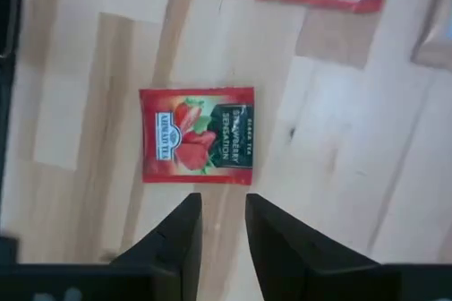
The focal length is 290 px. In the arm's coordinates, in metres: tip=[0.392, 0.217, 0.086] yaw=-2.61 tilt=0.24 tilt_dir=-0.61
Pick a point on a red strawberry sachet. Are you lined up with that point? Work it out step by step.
Red strawberry sachet: pixel (198, 136)
Going straight down, the gripper lands at: (224, 161)
Offset right in the picture ≈ -0.018 m
Offset up in the picture ≈ 0.016 m
Picture right, in the arm's axes = (cos(yaw), sin(yaw)) = (cos(-2.61), sin(-2.61)) = (-0.862, -0.507)
Picture up, in the arm's axes = (-sin(yaw), cos(yaw)) = (0.507, -0.862)
Move = offset right × picture right + offset up × picture up = -0.018 × (-0.862, -0.507) + 0.016 × (0.507, -0.862) = (0.024, -0.005) m
Target = tip + move = (0.392, 0.217) + (0.024, -0.005) = (0.416, 0.212) m
Length of the move = √(0.024² + (-0.005)²) = 0.025 m
Lined up (within 0.02 m)? 0.025 ≥ 0.02, so no
